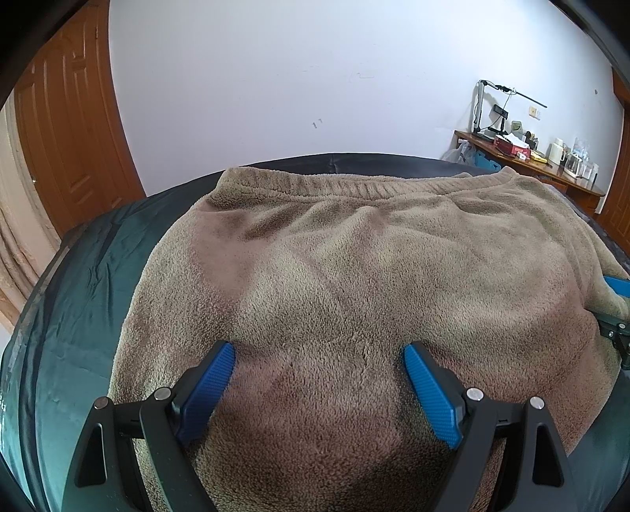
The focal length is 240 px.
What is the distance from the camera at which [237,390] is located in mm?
96

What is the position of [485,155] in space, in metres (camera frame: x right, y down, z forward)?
(1.052, -0.759, 1.118)

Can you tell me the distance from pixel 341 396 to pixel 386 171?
32.0 centimetres

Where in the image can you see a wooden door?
[67,130]

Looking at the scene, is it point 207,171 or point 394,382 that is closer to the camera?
point 394,382

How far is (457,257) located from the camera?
13.9cm

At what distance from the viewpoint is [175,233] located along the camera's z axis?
0.15 metres

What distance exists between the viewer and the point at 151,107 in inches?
39.70

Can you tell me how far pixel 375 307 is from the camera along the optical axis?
123 millimetres

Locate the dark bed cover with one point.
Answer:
(79, 307)

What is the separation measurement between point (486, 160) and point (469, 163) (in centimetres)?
13.9

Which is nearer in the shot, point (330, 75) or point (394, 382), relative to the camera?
point (394, 382)

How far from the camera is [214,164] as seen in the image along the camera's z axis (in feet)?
4.58

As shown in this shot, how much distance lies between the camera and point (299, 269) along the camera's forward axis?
0.473 ft

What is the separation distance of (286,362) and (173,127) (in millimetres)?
1743

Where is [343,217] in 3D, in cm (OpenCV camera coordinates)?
(2.0, -4.9, 19.7)

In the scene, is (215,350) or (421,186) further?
(421,186)

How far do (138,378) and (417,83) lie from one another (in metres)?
1.71

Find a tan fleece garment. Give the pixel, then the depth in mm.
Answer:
(354, 268), 142 mm

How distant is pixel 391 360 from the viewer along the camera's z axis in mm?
106
